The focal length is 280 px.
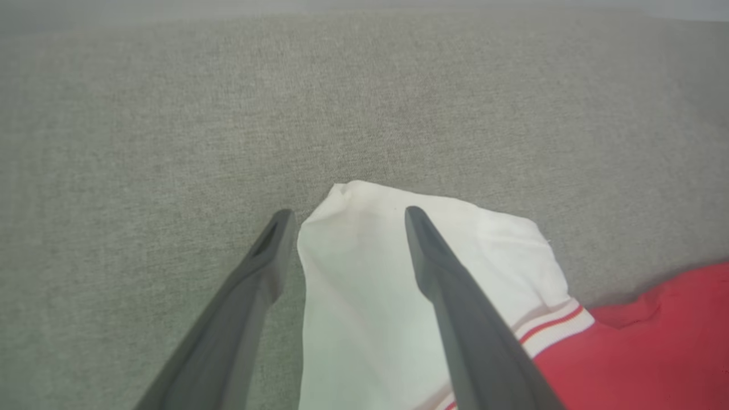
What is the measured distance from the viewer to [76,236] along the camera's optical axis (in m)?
0.134

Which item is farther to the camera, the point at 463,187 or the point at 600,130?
the point at 600,130

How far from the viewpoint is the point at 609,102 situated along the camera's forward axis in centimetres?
21.7

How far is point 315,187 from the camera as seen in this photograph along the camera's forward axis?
0.520ft

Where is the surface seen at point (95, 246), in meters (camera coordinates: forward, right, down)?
(0.135, -0.133, 0.025)

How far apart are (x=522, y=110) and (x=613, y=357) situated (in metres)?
0.166

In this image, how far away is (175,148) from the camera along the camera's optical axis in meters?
0.153

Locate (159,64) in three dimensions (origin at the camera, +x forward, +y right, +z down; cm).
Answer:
(16.6, -12.4, -8.1)

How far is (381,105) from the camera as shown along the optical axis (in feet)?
0.592

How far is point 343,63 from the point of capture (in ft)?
0.609

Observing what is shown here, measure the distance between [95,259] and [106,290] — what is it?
1.6cm

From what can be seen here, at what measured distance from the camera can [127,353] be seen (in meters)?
0.127

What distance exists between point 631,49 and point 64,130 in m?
0.437

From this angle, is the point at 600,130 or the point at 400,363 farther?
the point at 600,130

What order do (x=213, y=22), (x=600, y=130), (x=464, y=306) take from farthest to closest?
(x=600, y=130), (x=213, y=22), (x=464, y=306)

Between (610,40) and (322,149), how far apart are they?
0.934 ft

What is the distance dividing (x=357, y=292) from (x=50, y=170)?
0.575ft

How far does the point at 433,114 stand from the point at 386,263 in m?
0.103

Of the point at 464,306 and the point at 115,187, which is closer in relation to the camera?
the point at 464,306

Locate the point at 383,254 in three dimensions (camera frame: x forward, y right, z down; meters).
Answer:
(0.153, 0.011, 0.032)

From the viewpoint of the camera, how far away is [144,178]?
14.6 cm

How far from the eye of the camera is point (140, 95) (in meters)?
0.158

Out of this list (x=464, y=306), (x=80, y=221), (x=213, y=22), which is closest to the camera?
(x=464, y=306)
